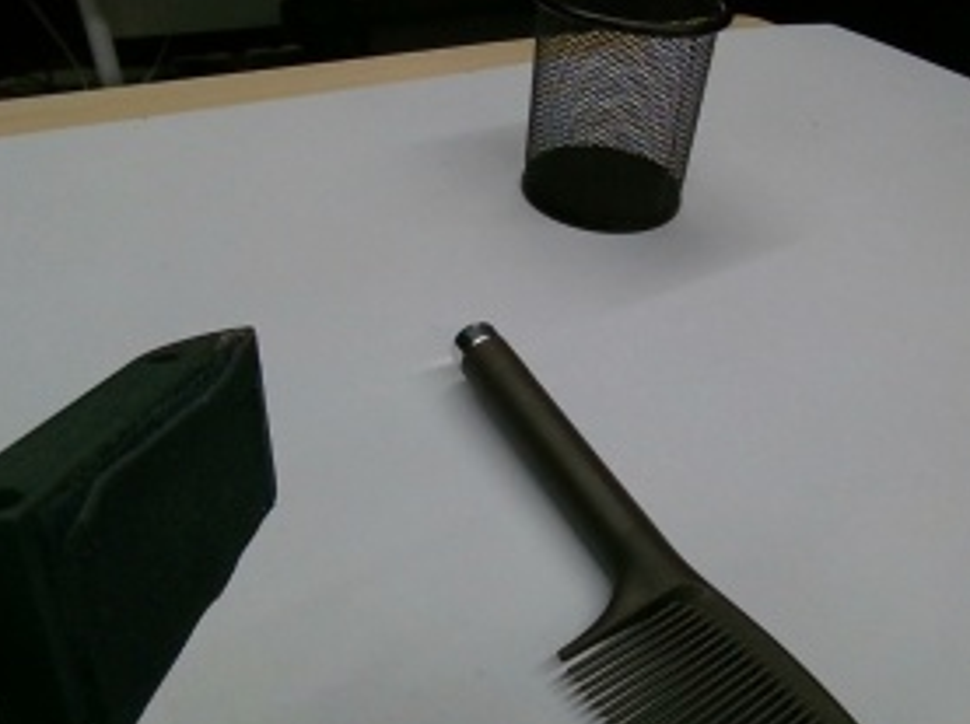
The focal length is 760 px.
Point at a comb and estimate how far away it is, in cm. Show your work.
Location: (632, 568)
Endpoints: (563, 660), (676, 556)
Size in the image = sqrt((676 - 563)^2 + (660 - 556)^2) = 154 px
Actual size: about 4.1 cm
Depth = focal length * actual size / size in the image = 760 * 4.1 / 154 = 20.2 cm
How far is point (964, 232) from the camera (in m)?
0.414
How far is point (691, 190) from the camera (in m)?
0.409
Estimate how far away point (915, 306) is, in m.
0.349
